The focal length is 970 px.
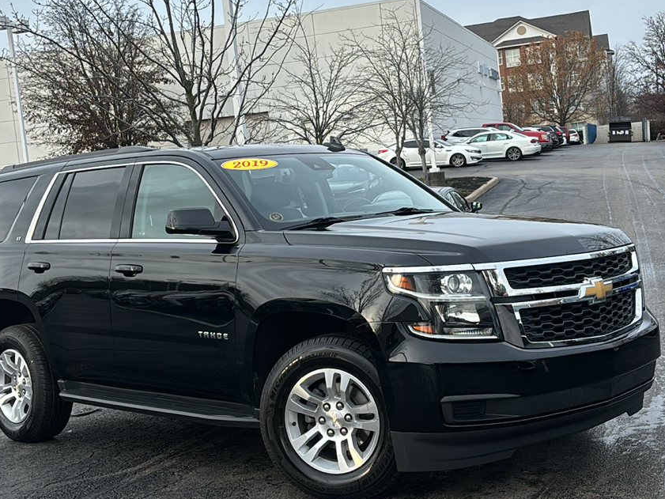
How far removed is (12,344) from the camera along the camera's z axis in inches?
268

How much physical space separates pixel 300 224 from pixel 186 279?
0.73 m

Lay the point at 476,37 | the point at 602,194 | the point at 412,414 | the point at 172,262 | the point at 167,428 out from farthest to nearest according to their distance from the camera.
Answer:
1. the point at 476,37
2. the point at 602,194
3. the point at 167,428
4. the point at 172,262
5. the point at 412,414

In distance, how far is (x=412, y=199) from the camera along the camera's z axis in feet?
20.5

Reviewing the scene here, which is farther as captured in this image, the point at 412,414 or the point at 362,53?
the point at 362,53

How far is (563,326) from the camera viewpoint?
4776 millimetres

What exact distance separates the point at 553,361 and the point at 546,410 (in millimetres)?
232

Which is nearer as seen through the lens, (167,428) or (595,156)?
(167,428)

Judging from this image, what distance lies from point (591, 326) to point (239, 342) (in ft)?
6.03

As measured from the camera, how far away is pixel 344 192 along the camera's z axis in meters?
6.01

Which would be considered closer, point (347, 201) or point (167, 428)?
point (347, 201)

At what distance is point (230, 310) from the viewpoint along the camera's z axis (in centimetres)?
533

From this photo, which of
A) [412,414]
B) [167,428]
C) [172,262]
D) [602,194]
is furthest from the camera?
[602,194]

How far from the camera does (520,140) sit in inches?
1873

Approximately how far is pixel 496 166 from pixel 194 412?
1564 inches

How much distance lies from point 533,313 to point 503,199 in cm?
2418

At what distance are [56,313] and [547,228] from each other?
328cm

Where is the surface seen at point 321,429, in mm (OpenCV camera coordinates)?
(-58, 925, 5022)

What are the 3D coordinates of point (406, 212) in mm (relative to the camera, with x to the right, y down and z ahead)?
(456, -230, 5977)

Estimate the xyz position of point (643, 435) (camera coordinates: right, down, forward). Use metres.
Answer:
(1.82, 1.09, 5.77)

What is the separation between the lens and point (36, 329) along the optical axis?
6755mm

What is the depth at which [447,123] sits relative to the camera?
52167 mm

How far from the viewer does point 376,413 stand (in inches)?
190
